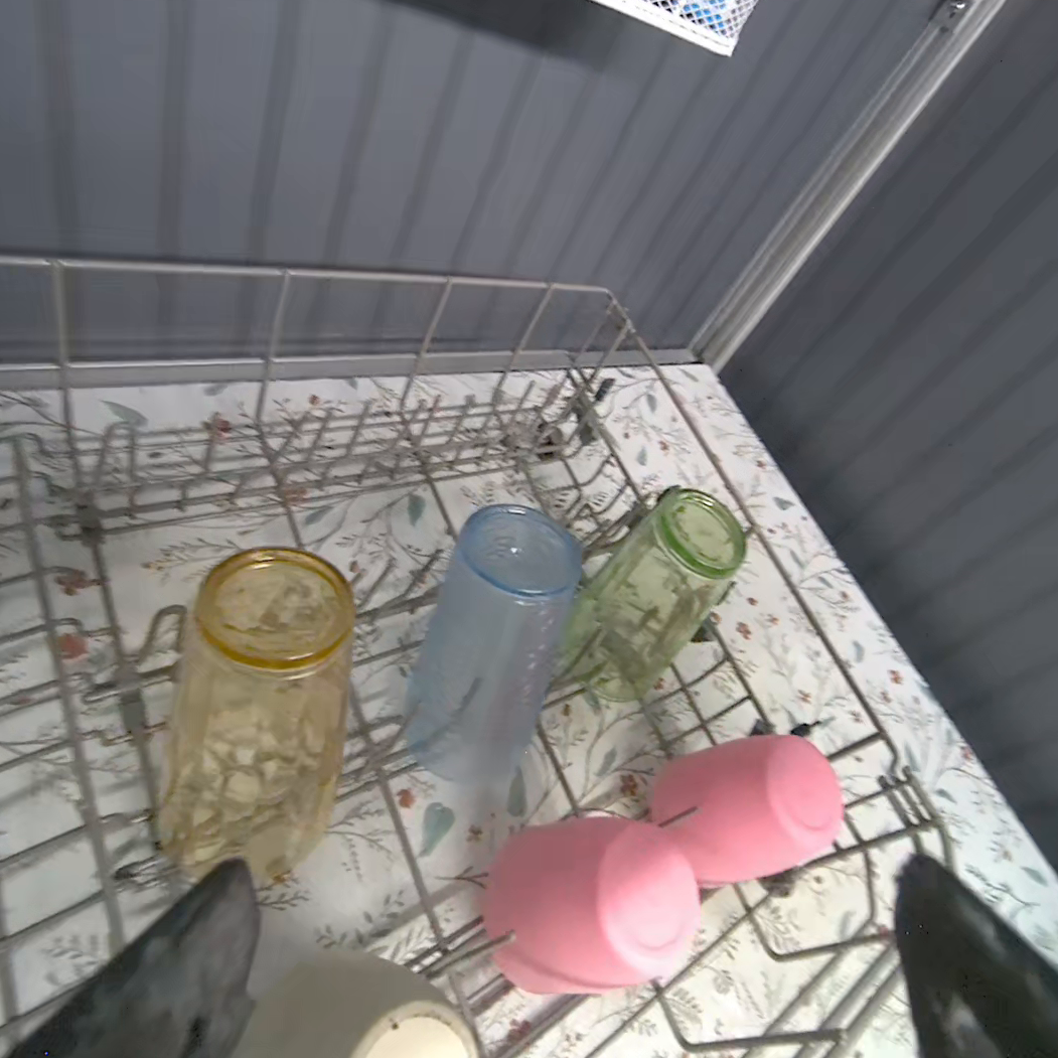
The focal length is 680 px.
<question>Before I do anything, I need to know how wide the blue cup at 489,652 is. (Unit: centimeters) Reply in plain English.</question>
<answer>The breadth of the blue cup at 489,652 is about 7.0 cm.</answer>
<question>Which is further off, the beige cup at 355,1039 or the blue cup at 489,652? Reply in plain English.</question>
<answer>Comparing how far the beige cup at 355,1039 and the blue cup at 489,652 are from the camera, the farther is the blue cup.</answer>
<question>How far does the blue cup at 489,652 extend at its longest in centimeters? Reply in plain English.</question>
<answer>Based on the photo, the length of the blue cup at 489,652 is estimated at 15.5 cm.</answer>
